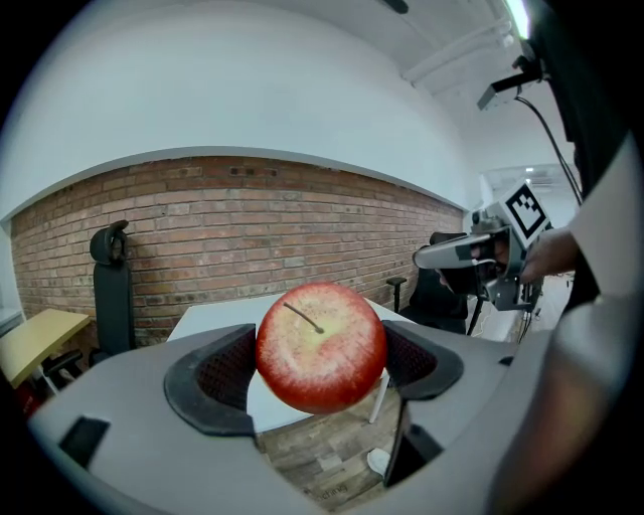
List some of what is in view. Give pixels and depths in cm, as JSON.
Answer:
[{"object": "apple", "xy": [320, 346], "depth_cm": 6.0}]

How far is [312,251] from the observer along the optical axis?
0.81 m

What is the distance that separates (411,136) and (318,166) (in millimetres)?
909

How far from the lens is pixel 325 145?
2.072ft

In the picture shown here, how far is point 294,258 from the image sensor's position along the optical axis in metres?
0.77

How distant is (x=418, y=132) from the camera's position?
992 mm

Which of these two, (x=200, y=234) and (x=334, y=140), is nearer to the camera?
(x=200, y=234)

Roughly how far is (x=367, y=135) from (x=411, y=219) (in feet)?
2.68

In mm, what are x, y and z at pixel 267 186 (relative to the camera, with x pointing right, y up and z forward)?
(-265, 332, 664)

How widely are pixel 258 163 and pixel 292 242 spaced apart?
0.43 metres

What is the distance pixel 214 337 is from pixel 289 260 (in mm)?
716

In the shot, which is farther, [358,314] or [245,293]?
[245,293]

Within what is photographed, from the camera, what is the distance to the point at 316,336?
0.06 meters

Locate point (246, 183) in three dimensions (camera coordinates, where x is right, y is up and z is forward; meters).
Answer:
(-0.352, 0.334, 0.616)

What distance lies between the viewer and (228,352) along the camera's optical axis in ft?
0.17

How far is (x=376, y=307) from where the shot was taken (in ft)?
1.89

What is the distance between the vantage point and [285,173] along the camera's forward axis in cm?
69.3

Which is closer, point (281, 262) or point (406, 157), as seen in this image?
point (281, 262)
